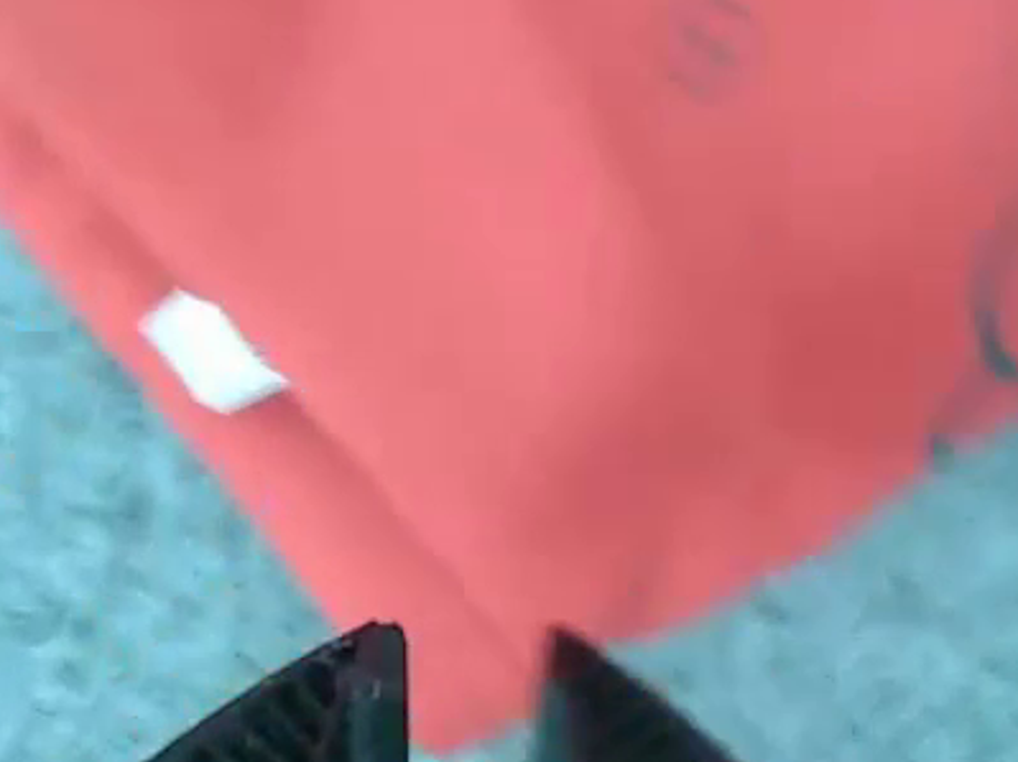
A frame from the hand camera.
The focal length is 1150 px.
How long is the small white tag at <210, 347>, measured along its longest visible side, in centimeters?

2.1 centimeters

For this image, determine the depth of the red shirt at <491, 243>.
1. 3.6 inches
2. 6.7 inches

2. 6.7 inches

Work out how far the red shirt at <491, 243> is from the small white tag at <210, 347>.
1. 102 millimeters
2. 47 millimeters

2. 47 millimeters

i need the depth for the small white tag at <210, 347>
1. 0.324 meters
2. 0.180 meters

2. 0.180 meters

